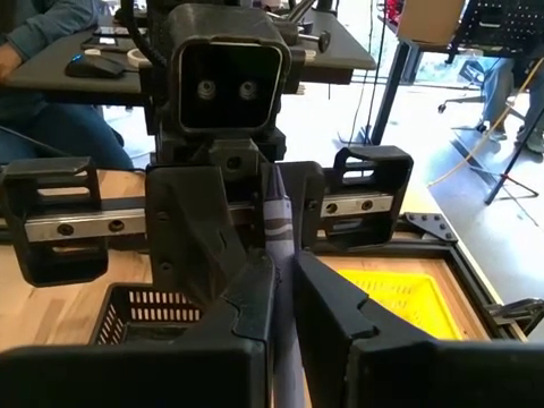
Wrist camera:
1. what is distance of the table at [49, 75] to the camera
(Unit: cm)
75.4cm
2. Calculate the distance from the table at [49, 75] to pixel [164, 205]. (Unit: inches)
31.4in
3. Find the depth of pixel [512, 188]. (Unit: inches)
92.8in
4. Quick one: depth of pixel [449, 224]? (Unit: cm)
56.3cm
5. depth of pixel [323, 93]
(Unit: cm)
316.0cm
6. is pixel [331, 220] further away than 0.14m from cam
yes
